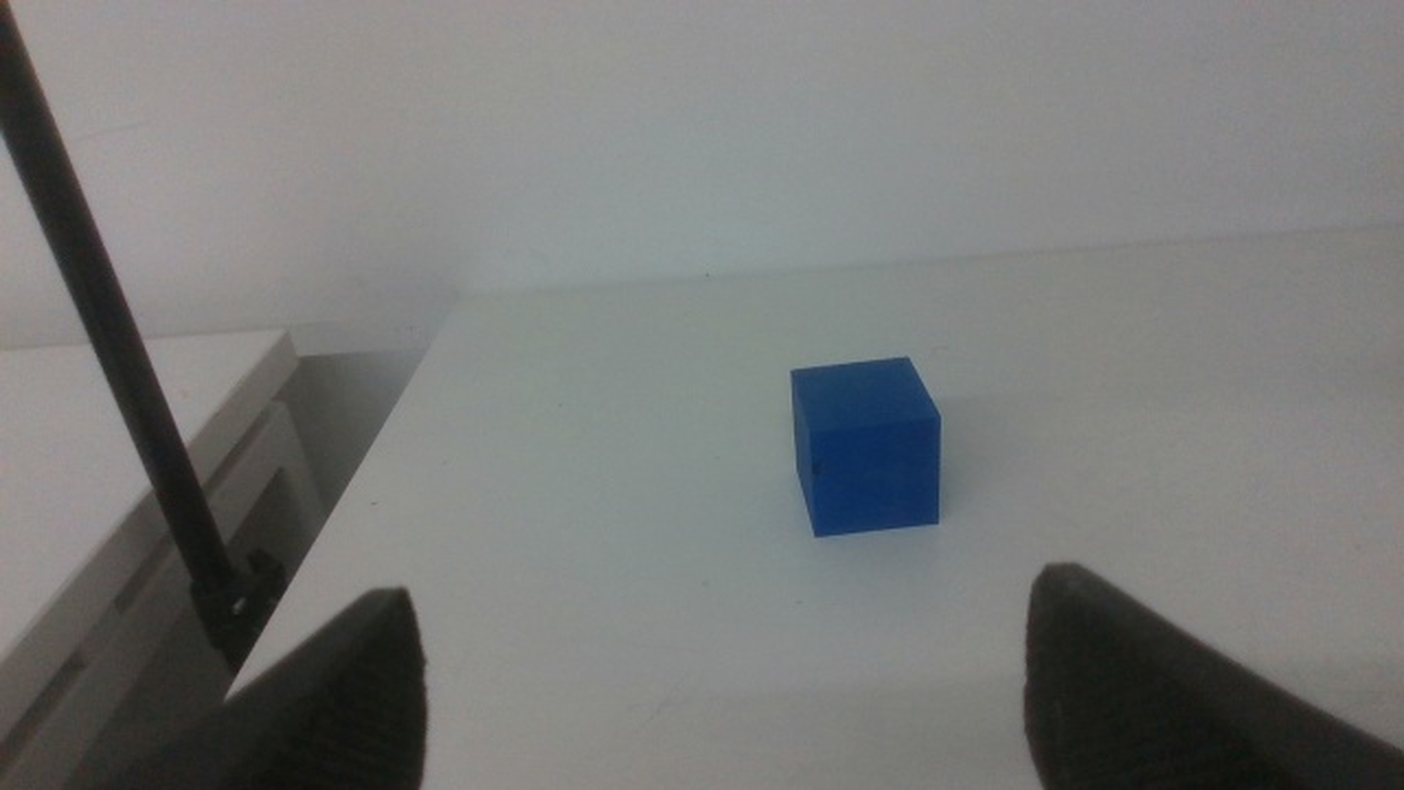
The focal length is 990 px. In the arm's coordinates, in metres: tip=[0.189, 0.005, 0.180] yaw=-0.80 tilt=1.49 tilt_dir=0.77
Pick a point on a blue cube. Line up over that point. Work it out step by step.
Blue cube: pixel (865, 407)
Spot straight below the gripper: below the picture
Error right in the picture ≈ 0.052 m
Error up in the picture ≈ 0.245 m
Picture right, in the arm's axes = (cos(yaw), sin(yaw)) = (cos(-0.80), sin(-0.80)) = (0.697, -0.717)
Picture up, in the arm's axes = (-sin(yaw), cos(yaw)) = (0.717, 0.697)
Move = error right * picture right + error up * picture up = 0.052 * (0.697, -0.717) + 0.245 * (0.717, 0.697) = (0.212, 0.133) m
Target = tip + move = (0.189, 0.005) + (0.212, 0.133) = (0.401, 0.138) m
Distance to move = sqrt(0.212^2 + 0.133^2) = 0.250 m
Lined up to begin with (within 0.02 m)? 0.250 >= 0.02, so no
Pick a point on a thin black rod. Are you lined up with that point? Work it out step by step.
Thin black rod: pixel (31, 130)
Spot straight below the gripper: below the picture
Error right in the picture ≈ -0.260 m
Error up in the picture ≈ 0.304 m
Picture right, in the arm's axes = (cos(yaw), sin(yaw)) = (cos(-0.80), sin(-0.80)) = (0.697, -0.717)
Picture up, in the arm's axes = (-sin(yaw), cos(yaw)) = (0.717, 0.697)
Move = error right * picture right + error up * picture up = -0.260 * (0.697, -0.717) + 0.304 * (0.717, 0.697) = (0.037, 0.398) m
Target = tip + move = (0.189, 0.005) + (0.037, 0.398) = (0.226, 0.403) m
Distance to move = sqrt(0.037^2 + 0.398^2) = 0.400 m
Lined up (within 0.02 m)? 0.400 >= 0.02, so no
